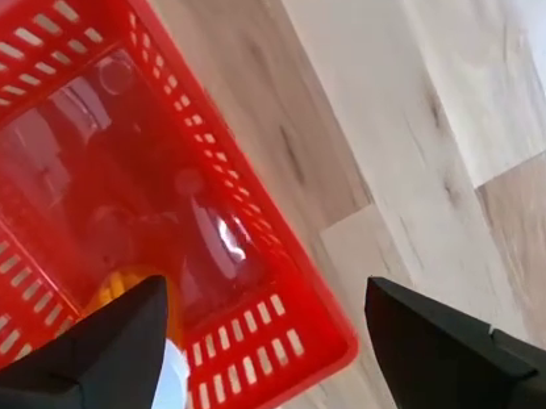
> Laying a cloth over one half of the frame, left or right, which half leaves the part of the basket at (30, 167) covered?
left
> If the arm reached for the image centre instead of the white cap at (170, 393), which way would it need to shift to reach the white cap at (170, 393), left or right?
left
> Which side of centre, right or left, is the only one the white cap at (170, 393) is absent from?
right
